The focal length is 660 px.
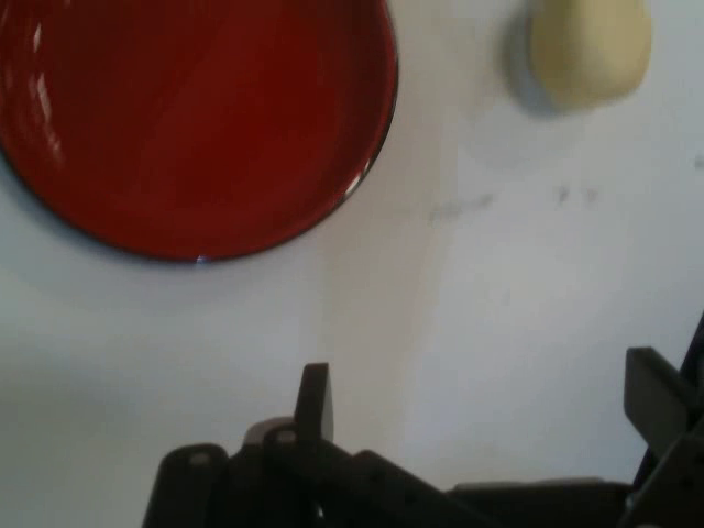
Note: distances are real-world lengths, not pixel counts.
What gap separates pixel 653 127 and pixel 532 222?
0.115 meters

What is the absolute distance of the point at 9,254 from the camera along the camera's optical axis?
1.307 ft

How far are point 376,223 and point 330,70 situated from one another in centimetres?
10.5

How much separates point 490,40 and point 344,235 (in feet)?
0.561

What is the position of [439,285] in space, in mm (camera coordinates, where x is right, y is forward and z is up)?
(57, 439, -15)

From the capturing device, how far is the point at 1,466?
1.268ft

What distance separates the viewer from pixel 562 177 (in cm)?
46.0

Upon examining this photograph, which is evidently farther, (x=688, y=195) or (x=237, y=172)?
(x=688, y=195)

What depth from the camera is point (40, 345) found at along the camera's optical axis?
39.7 cm

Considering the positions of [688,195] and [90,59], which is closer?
[90,59]

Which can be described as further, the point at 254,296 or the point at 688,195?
the point at 688,195

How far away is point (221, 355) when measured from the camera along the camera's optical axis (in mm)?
412

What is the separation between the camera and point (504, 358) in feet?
1.448

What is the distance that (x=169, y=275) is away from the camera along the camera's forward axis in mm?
412

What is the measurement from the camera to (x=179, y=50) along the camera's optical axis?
16.59 inches

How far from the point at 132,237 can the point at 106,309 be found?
0.047m

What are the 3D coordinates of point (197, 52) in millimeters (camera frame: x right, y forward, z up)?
(-98, 423, 134)

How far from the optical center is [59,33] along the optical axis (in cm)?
40.4

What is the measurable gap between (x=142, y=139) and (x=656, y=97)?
354 millimetres

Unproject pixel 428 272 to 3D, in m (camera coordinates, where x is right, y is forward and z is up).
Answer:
(0.050, 0.439, -0.006)

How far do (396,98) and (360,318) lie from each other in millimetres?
150
